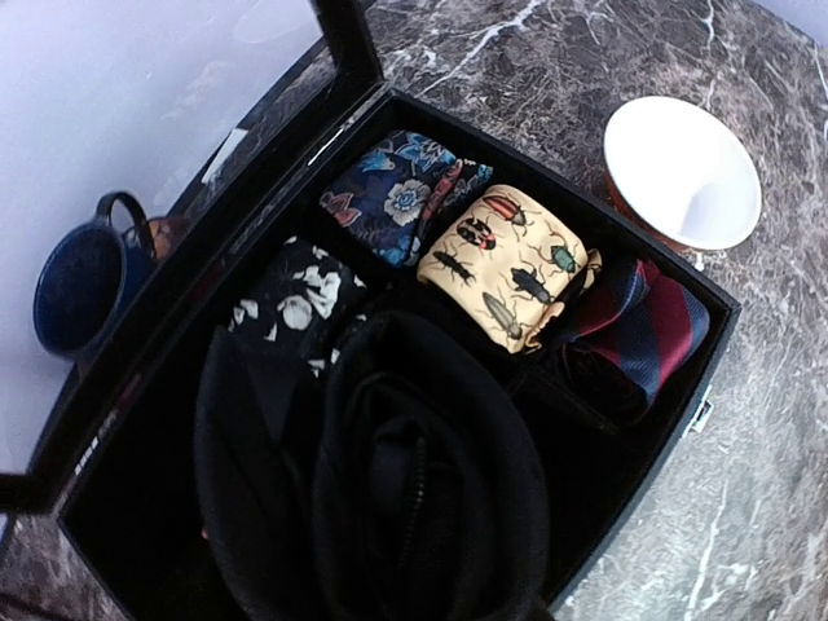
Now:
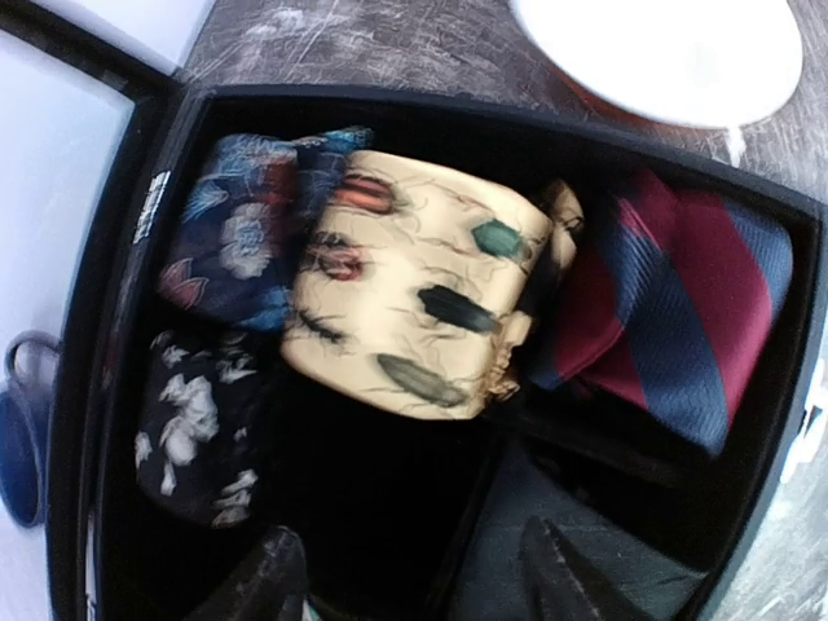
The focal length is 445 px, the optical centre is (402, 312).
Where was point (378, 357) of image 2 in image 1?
[483, 294]
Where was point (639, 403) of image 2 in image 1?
[615, 360]
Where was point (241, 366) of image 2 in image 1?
[359, 279]
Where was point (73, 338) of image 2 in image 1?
[221, 208]
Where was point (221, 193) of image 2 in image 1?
[389, 163]
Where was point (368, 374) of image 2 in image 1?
[476, 301]
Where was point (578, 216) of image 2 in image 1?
[599, 265]
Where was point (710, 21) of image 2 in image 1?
[710, 184]
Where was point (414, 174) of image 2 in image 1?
[531, 206]
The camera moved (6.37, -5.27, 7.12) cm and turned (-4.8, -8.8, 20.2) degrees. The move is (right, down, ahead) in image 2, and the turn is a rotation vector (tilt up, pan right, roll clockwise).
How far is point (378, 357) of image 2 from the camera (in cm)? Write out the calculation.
Match in image 1: (483, 294)
Lens distortion: small
Corrected for the turn = (483, 294) rotated by (4.8, 8.8, -20.2) degrees = (537, 215)
Disparity in x = 537 - 378 = 159 px
Pixels from centre = 537 - 402 = 135 px
Depth = (focal length * move right - pixels from centre * move ahead) / disparity = (445 * 6.37 - 135 * 7.12) / 159 = (2834.65 - 961.2) / 159 = 1873.45 / 159 = 11.8 cm
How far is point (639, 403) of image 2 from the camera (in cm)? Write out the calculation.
Match in image 1: (615, 360)
Lens distortion: too large to triangulate
Estimated depth ≈ 9.3 cm
